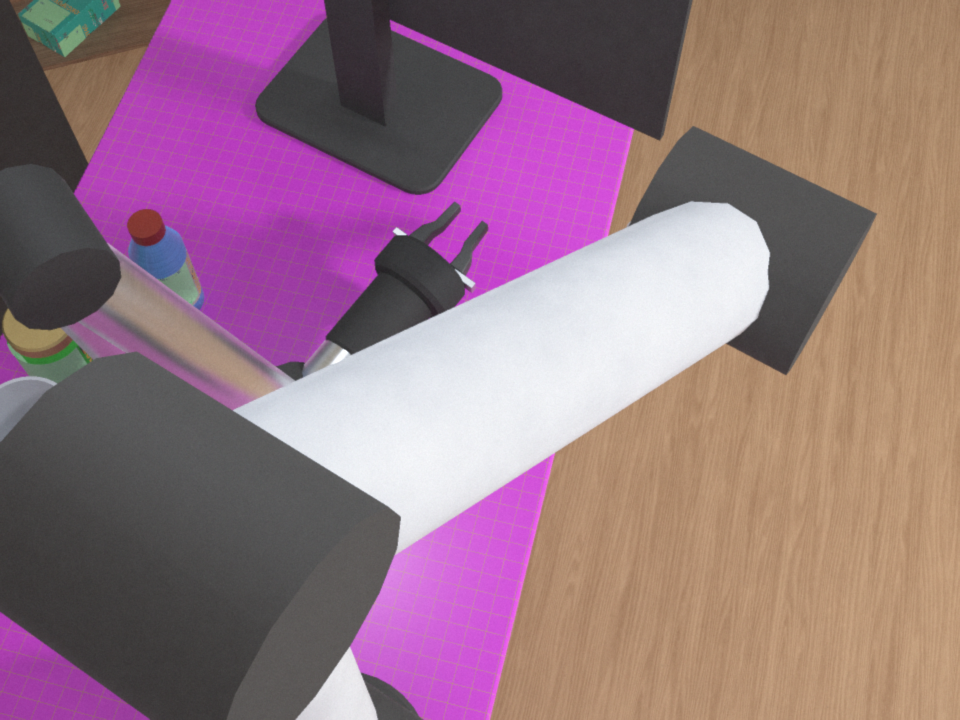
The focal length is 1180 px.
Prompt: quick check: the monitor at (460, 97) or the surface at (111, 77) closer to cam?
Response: monitor at (460, 97)

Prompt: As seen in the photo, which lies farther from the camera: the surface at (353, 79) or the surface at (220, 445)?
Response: surface at (353, 79)

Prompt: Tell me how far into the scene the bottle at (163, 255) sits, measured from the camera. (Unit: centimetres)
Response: 102

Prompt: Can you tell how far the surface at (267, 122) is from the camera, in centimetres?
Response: 121

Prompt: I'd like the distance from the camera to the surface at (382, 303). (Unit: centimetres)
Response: 100

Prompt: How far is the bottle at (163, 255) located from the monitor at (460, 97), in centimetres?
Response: 37

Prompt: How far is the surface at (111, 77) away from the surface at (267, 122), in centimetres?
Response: 130

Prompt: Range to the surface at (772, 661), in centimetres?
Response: 182

